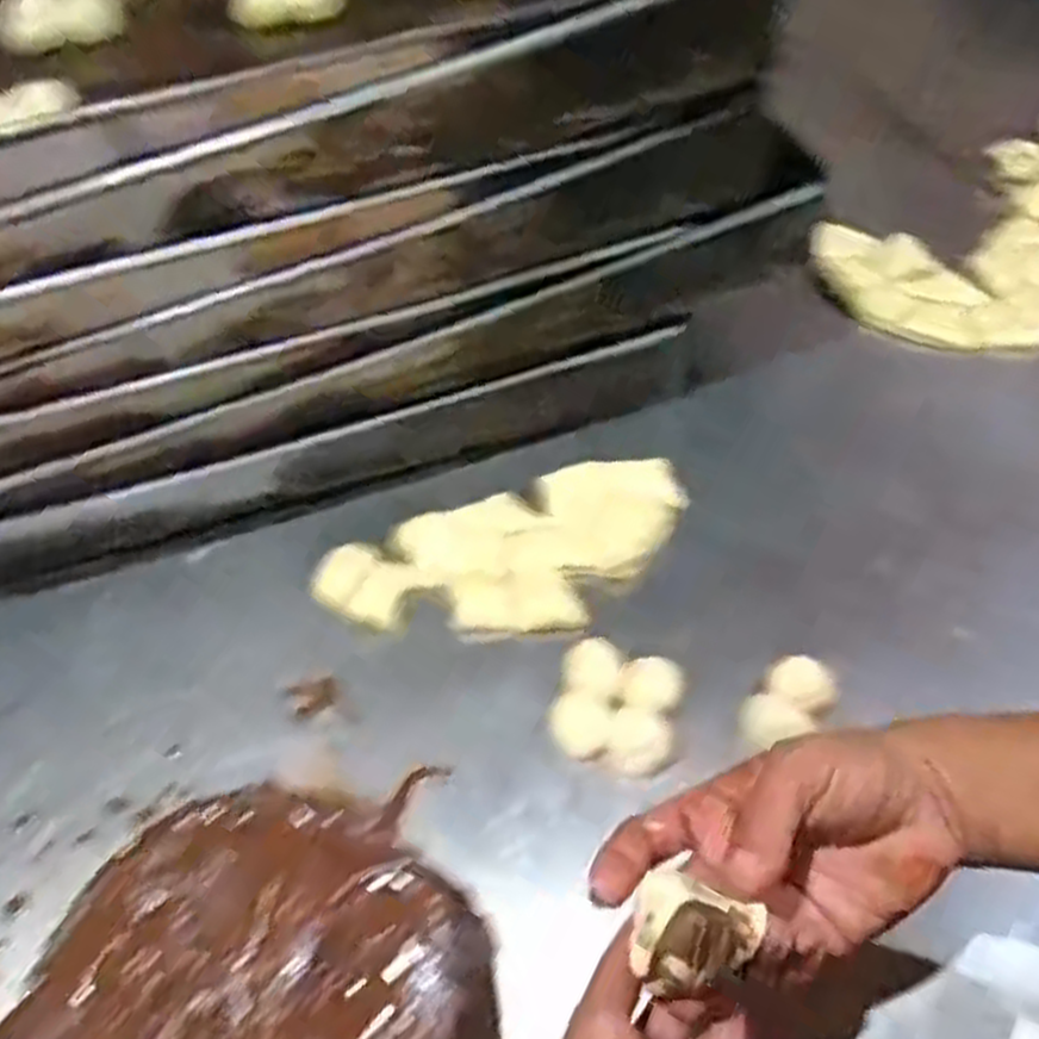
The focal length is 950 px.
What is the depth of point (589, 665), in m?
0.543
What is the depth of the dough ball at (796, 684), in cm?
53.5
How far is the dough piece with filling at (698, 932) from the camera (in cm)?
32.4
